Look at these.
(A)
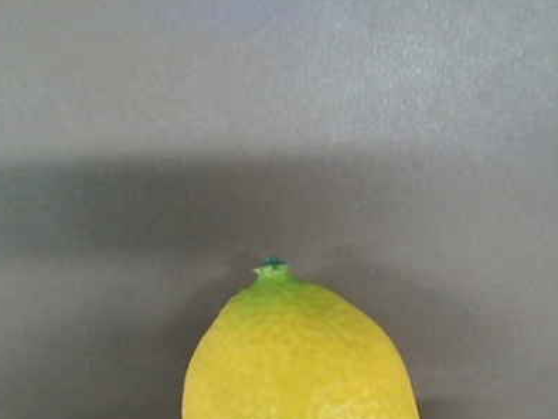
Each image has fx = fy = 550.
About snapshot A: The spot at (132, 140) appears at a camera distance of 160 millimetres.
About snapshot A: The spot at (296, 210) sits 159 millimetres from the camera.
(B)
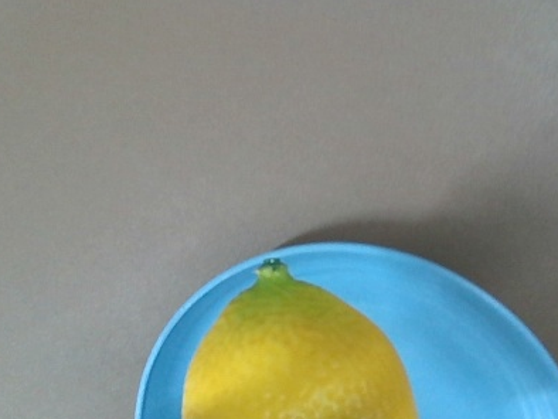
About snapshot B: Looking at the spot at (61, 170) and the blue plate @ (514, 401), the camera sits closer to the blue plate @ (514, 401).
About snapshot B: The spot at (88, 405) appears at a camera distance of 288 millimetres.
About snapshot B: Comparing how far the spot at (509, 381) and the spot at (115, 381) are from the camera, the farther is the spot at (115, 381).
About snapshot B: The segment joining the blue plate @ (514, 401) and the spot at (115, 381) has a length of 192 millimetres.
